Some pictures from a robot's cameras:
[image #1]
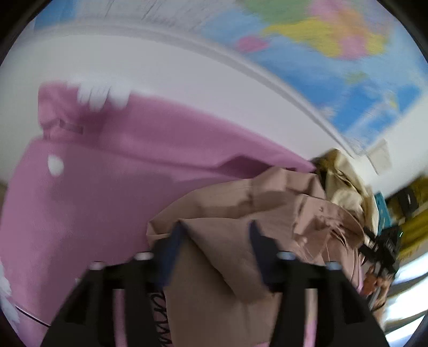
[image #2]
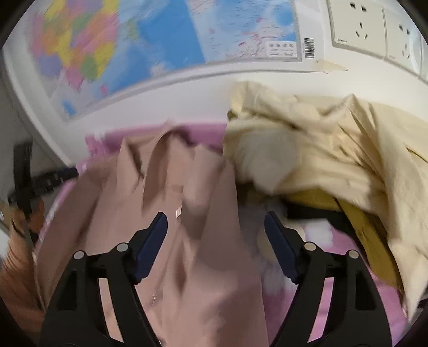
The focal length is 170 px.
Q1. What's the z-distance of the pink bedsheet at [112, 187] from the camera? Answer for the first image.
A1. 174 mm.

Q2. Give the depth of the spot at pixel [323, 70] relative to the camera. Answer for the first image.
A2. 160 mm.

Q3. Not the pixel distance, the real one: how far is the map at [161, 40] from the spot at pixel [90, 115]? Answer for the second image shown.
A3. 329 mm.

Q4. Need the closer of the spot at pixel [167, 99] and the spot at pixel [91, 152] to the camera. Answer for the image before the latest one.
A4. The spot at pixel [91, 152].

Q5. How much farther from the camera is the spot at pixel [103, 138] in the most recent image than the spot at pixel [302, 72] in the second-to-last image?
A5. 231 mm.

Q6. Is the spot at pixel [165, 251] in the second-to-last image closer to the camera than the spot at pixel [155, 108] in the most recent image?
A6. Yes.

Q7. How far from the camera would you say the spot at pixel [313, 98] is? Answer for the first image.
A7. 210 mm.

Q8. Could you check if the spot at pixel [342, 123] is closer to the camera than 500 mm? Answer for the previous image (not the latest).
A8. Yes.

